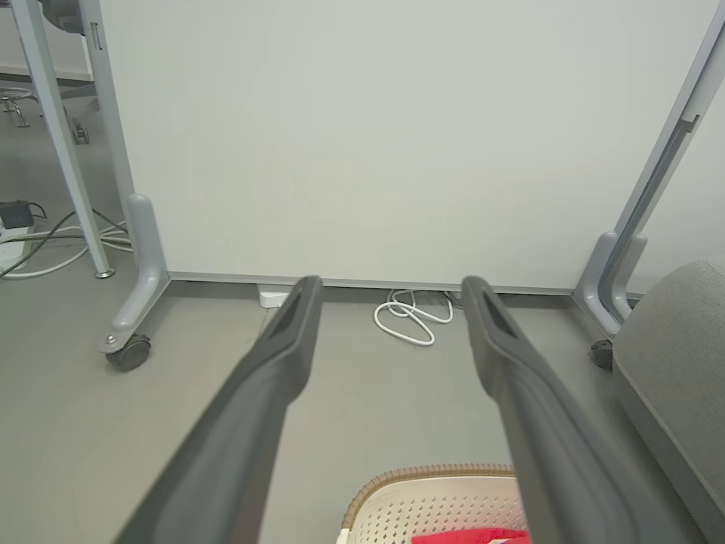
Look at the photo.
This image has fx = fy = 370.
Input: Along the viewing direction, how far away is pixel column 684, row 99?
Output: About 59.5 cm.
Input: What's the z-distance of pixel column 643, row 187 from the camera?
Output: 69.7 cm, roughly.
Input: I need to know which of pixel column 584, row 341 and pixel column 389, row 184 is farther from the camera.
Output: Pixel column 584, row 341 is further away.
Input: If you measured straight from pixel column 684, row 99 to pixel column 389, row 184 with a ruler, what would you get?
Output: Roughly 57.3 cm.
